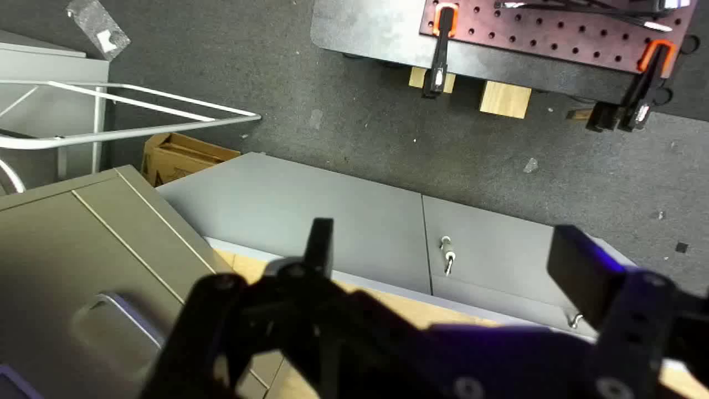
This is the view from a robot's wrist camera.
Pixel (315,280) is at a depth of 0.12 m.
Pixel (288,275) is at a depth of 0.12 m.
Pixel (585,270) is at a depth of 0.13 m.
Pixel (188,327) is at a depth of 0.10 m.
Pixel (544,341) is at a depth of 0.09 m.
Pixel (379,332) is at a depth of 0.09 m.
The photo places pixel (306,255) at a depth of 0.14 m.
